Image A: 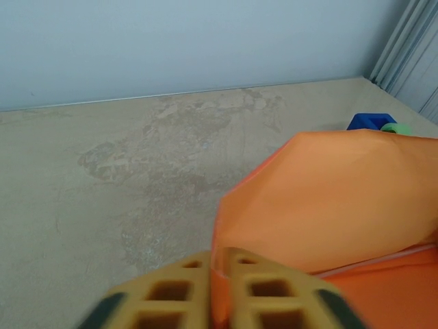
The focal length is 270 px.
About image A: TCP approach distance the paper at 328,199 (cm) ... 3
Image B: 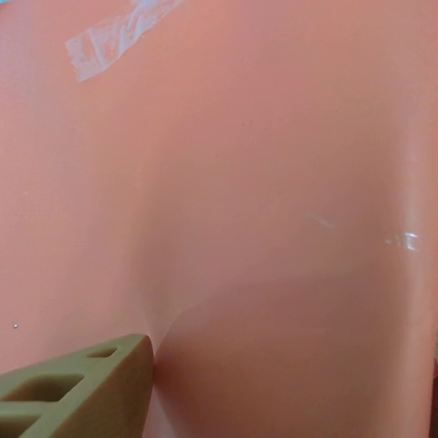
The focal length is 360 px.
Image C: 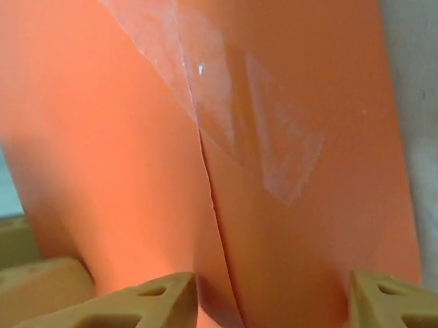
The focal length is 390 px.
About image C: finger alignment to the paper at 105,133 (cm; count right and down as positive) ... -5, -3
